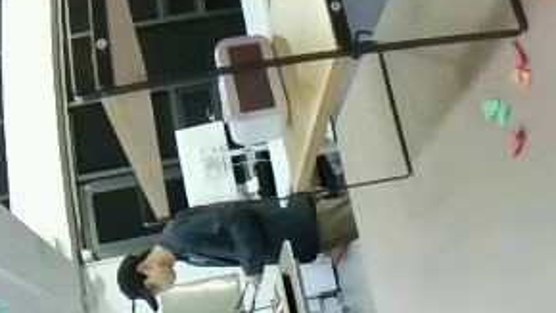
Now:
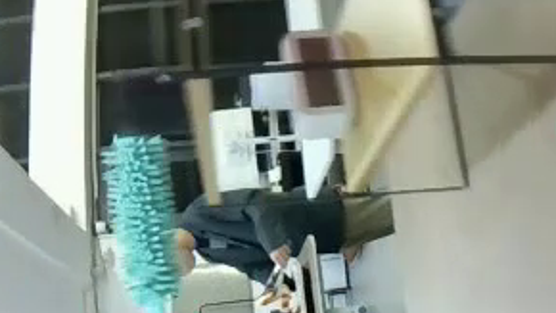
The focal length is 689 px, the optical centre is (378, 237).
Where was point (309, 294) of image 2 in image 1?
[292, 300]
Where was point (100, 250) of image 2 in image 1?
[89, 278]
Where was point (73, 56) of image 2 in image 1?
[43, 87]
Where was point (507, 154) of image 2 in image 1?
[442, 138]
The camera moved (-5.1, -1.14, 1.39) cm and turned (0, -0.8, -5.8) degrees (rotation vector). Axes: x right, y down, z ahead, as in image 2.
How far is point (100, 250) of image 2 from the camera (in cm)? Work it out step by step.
Match in image 1: (89, 278)
Lens distortion: too large to triangulate
Estimated depth ≈ 525.0 cm
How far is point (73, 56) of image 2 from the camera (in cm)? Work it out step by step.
Match in image 1: (43, 87)
Lens distortion: too large to triangulate
Estimated depth ≈ 495.5 cm
